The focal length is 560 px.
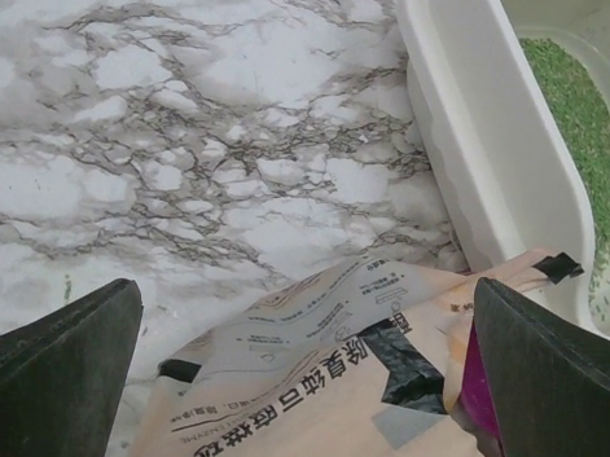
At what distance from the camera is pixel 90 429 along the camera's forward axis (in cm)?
11.9

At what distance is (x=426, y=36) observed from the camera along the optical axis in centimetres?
43.7

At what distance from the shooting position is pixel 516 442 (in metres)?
0.116

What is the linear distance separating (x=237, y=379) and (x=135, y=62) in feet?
1.016

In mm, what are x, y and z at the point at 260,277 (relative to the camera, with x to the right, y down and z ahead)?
(-33, 38, 434)

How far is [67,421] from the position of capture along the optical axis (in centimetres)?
10.9

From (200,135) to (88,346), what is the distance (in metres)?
0.354

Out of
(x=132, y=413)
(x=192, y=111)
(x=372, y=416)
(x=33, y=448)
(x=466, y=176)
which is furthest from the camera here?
(x=192, y=111)

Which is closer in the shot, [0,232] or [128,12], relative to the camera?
[0,232]

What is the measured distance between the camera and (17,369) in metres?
0.092

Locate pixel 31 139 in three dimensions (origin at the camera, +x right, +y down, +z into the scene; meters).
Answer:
(-0.201, -0.066, 0.421)

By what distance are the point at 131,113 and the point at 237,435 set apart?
0.301 m

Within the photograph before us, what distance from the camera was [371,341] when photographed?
0.263m

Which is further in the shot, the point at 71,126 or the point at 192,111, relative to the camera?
the point at 192,111

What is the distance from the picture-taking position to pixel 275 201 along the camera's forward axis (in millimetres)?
455

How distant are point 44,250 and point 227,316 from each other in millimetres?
136

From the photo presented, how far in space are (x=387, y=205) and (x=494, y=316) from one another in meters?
0.355

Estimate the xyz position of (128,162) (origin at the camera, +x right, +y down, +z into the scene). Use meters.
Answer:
(-0.134, -0.051, 0.434)

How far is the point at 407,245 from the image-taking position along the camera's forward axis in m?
0.474

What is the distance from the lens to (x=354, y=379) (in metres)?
0.253

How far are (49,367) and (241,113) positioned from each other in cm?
38.8

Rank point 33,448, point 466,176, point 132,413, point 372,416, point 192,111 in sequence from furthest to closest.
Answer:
point 192,111 > point 466,176 > point 132,413 > point 372,416 > point 33,448

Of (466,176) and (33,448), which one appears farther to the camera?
(466,176)
